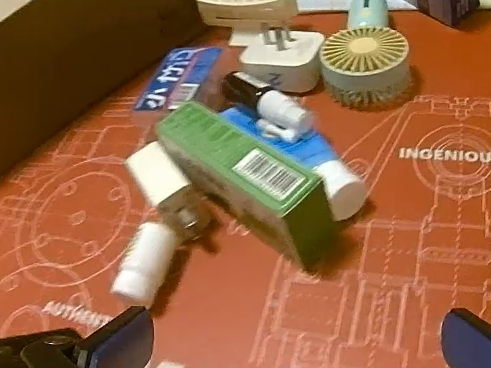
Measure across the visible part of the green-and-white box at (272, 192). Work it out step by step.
True size ≈ 12.4 cm
Edges: (172, 112), (335, 242)
Size in pixels = sqrt((335 - 172)^2 + (242 - 112)^2) = 208 px
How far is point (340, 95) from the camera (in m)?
0.34
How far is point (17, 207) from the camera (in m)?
0.36
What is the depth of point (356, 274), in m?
0.27
